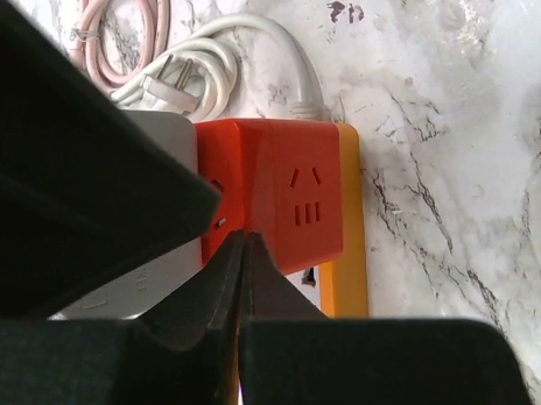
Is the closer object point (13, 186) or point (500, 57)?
point (13, 186)

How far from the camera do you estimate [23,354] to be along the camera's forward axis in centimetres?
3.3

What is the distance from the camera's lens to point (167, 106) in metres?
0.25

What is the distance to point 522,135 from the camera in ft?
0.59

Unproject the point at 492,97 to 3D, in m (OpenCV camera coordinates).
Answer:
(0.090, -0.043, 0.184)

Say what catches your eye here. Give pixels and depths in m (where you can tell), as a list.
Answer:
- pink cable (121,9)
- red cube (292,197): 0.167 m

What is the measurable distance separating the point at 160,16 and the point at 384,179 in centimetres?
19.3

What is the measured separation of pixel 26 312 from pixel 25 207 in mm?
20

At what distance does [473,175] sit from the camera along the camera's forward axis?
0.19 meters

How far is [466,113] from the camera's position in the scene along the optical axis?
191mm

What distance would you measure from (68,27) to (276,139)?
1.074ft

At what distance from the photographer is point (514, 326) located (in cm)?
18.9

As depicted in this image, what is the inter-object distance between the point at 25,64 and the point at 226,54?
0.642 ft

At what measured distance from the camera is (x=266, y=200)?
0.16 meters

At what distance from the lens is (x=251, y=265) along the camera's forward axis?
112 mm

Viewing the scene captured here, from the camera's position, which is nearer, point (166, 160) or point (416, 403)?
point (416, 403)

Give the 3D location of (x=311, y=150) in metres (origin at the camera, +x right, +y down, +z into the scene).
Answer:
(0.016, -0.020, 0.172)
